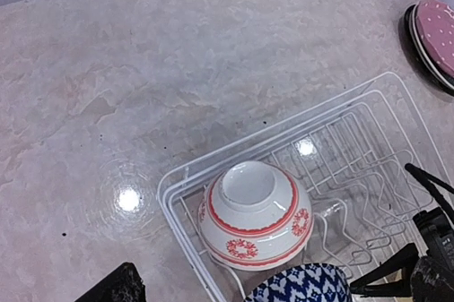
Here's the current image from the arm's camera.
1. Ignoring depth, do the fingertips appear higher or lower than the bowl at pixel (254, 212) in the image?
In the image, the fingertips appear lower than the bowl at pixel (254, 212).
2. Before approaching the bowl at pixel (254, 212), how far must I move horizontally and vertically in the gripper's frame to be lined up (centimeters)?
Shift 1.5cm left and 8.9cm down.
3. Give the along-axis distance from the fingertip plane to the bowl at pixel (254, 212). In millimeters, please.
133mm more.
